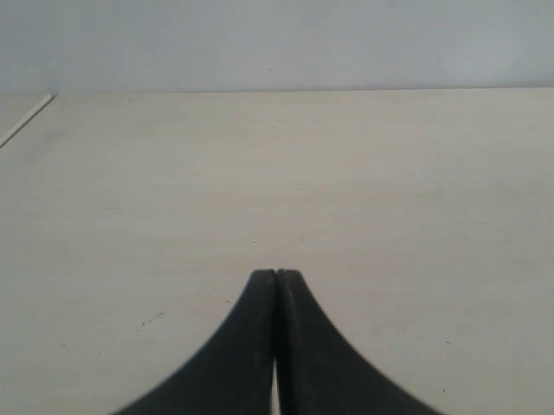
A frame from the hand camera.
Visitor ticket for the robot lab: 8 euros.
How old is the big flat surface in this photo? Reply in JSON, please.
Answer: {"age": null, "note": "The photo can't tell how old the surface is."}
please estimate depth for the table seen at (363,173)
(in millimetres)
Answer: 471 mm
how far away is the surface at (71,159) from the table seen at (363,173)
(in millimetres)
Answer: 350 mm
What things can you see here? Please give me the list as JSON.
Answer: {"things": ["pale beige tabletop", "dark gripper fingers", "thin light-coloured strip", "pale grey-white background"]}
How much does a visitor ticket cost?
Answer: A visitor ticket costs 8 euros.
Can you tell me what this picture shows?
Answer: It shows a mostly bare, pale beige tabletop with a dark two-fingered gripper reaching in from the bottom and a thin light strip at the left edge.
